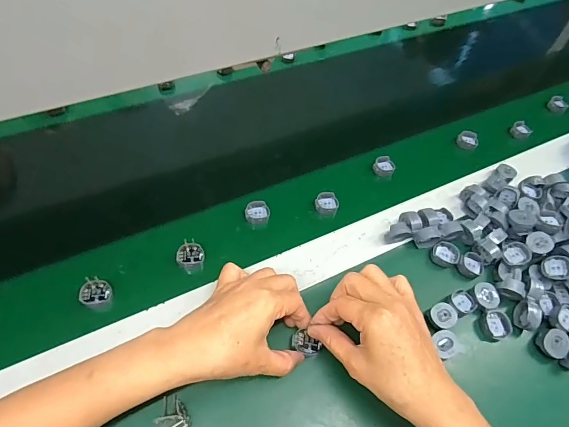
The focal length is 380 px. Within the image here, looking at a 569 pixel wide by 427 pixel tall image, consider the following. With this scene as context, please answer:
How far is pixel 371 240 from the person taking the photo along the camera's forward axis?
0.442 meters

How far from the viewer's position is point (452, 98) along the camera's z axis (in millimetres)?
1350

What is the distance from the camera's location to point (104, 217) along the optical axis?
1.008m

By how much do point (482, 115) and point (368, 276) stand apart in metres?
0.390

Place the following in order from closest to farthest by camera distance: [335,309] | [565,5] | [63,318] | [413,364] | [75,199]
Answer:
[413,364], [335,309], [63,318], [75,199], [565,5]

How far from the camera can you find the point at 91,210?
39.29 inches

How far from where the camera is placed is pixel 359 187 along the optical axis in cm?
50.8

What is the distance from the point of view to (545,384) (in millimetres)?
363

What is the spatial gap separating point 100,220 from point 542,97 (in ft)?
3.356

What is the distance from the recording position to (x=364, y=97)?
1211 millimetres

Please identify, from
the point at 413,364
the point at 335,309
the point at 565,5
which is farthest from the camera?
the point at 565,5

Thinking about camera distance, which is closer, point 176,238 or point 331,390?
point 331,390

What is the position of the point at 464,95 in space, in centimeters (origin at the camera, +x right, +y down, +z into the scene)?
(63.6, -41.6, 134.3)

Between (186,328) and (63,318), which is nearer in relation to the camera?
(186,328)

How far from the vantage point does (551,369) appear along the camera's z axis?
37.8 cm

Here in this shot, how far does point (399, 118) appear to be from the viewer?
1363 mm

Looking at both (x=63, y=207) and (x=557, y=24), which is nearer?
(x=63, y=207)

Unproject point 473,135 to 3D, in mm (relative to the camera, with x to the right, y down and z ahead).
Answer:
(274, -114, 550)

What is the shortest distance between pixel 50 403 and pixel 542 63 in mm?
1509

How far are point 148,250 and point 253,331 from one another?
0.179m

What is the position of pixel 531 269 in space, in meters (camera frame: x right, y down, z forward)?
(0.276, 0.062, 0.422)

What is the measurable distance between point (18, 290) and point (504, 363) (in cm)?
49.7

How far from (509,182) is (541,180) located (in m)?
0.037
